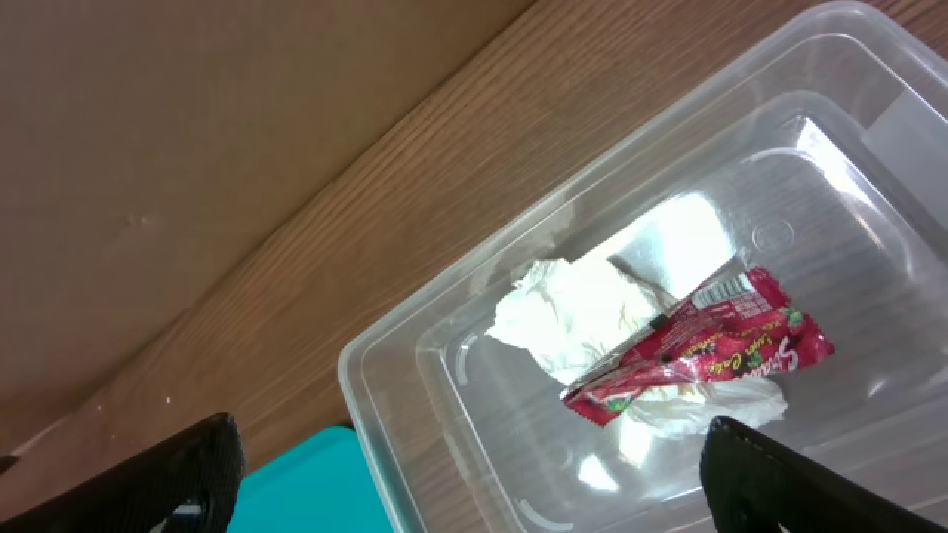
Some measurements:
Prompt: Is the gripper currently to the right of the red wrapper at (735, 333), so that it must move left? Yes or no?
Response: no

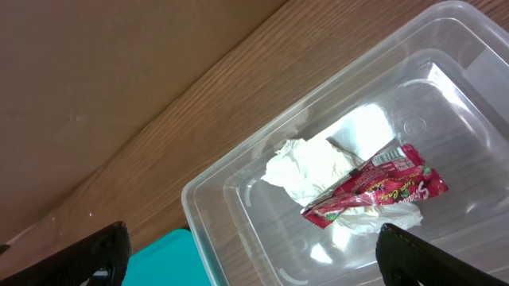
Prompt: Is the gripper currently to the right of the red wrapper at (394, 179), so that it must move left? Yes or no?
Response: no

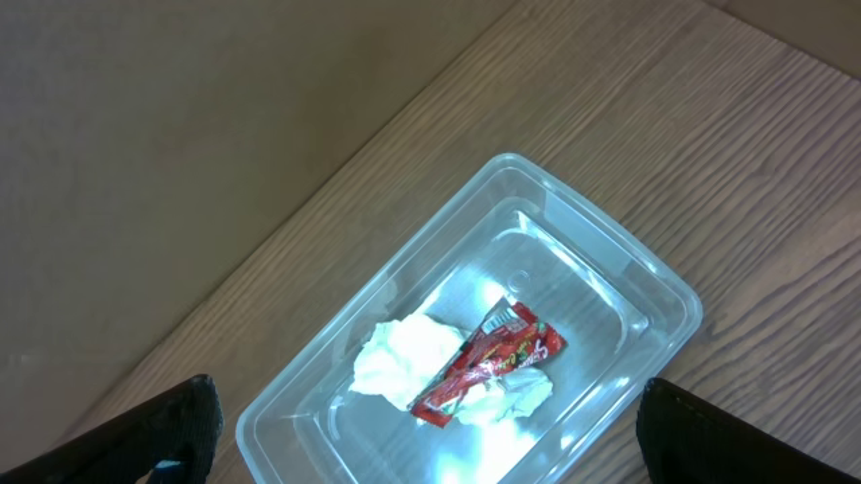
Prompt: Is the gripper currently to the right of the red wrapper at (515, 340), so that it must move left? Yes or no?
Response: no

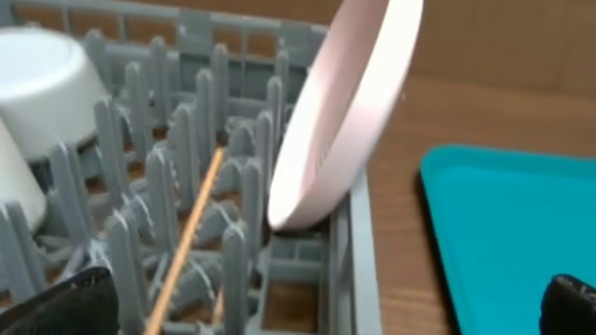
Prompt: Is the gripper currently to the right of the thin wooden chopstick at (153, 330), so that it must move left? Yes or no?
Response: yes

